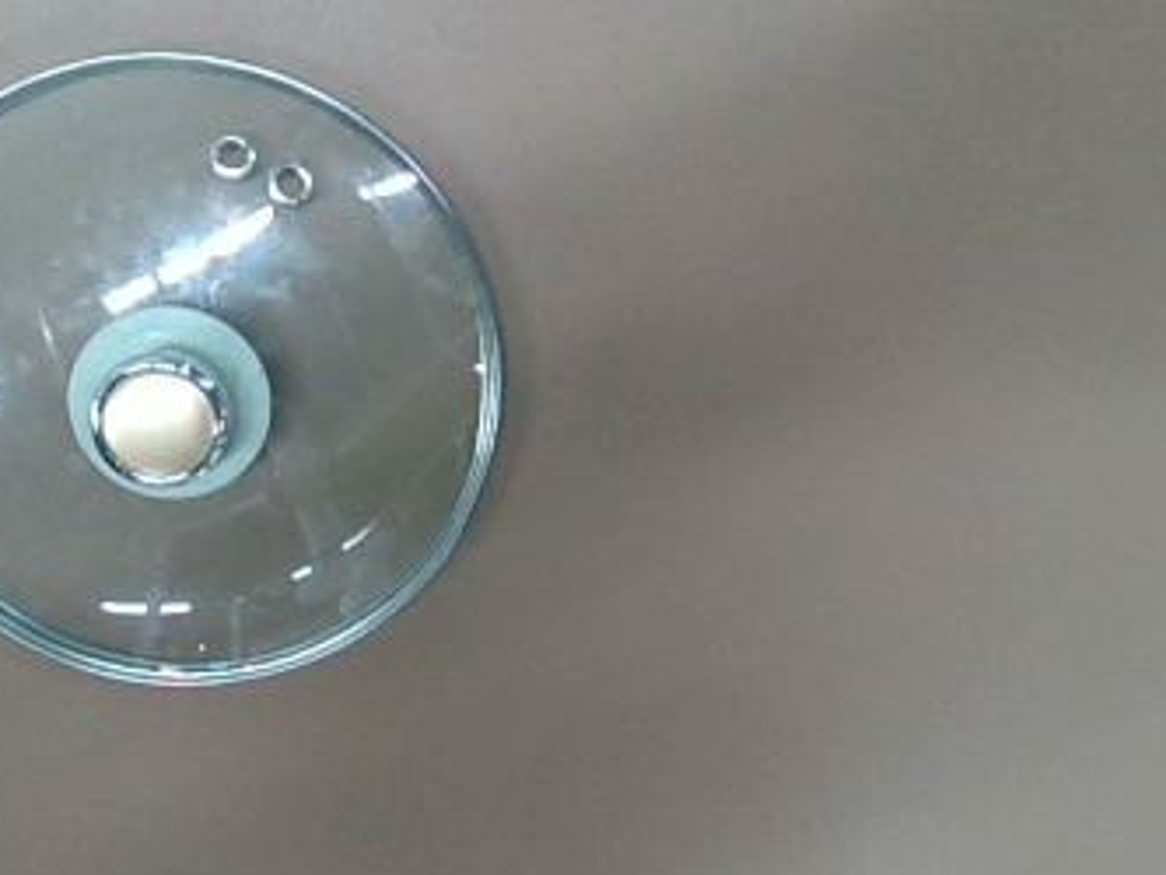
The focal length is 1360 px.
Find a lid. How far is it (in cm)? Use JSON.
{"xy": [176, 379], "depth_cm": 44.1}
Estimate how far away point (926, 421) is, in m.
0.531
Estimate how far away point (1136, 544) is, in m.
0.554
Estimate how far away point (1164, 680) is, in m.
0.574
